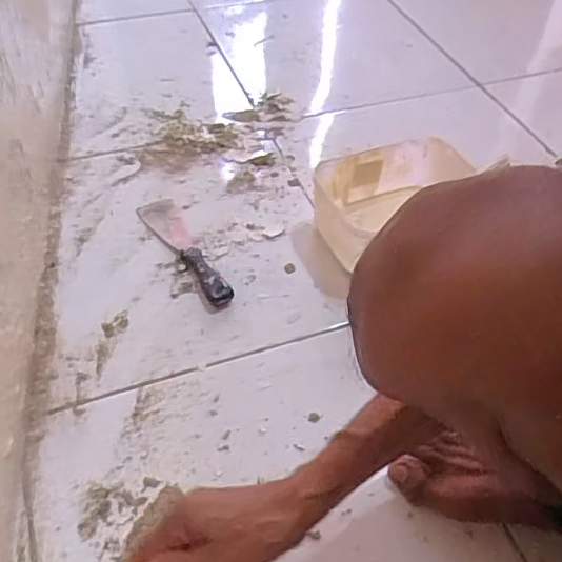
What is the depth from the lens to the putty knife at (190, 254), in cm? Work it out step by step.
Edges: (149, 203), (230, 302)
Real span parallel to the image plane ≈ 15.7 cm
Span in the image = √((230 - 149)² + (302 - 203)²) = 128 px
Focal length ≈ 600 px
Depth = focal length × real span / span in the image = 600 × 15.7 / 128 = 73.6 cm
